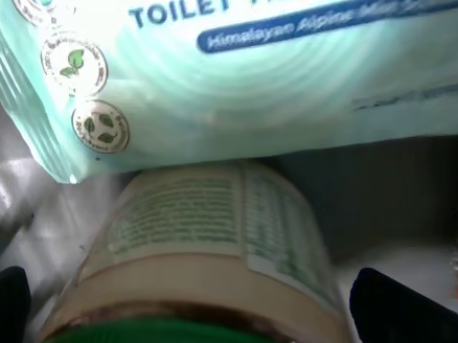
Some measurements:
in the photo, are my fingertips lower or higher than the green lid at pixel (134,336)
In the photo, the fingertips appear higher than the green lid at pixel (134,336).

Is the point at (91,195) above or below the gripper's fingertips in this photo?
The point at (91,195) appears above the gripper's fingertips in the photo.

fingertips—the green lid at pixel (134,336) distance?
Around 4.9 centimetres to the green lid at pixel (134,336).

